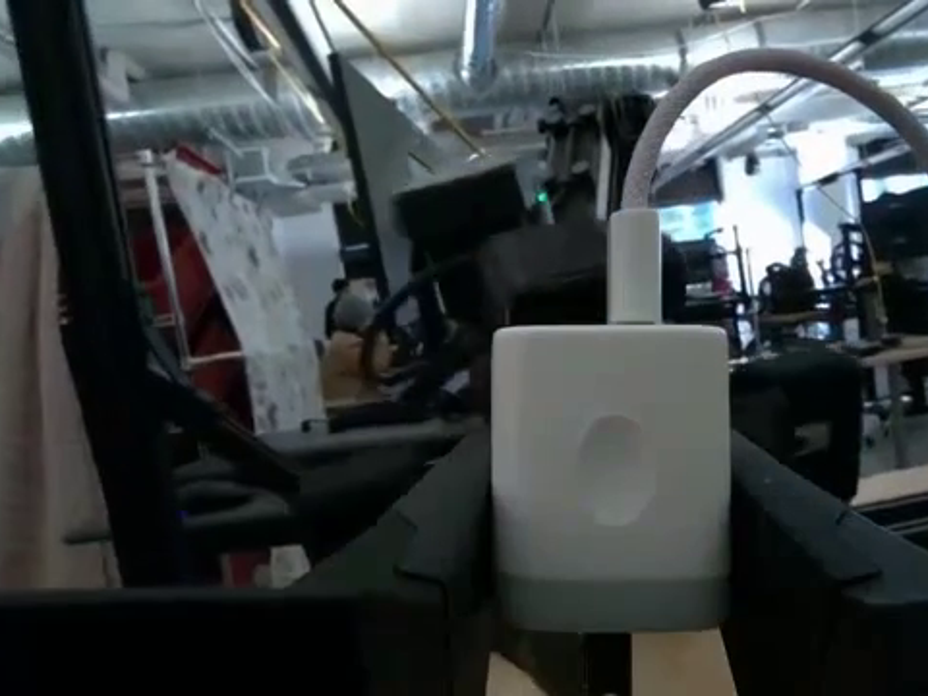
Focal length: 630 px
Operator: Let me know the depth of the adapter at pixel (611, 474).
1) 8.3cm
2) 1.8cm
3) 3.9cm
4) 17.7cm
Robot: 1
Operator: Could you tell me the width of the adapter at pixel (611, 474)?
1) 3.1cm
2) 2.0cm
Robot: 1
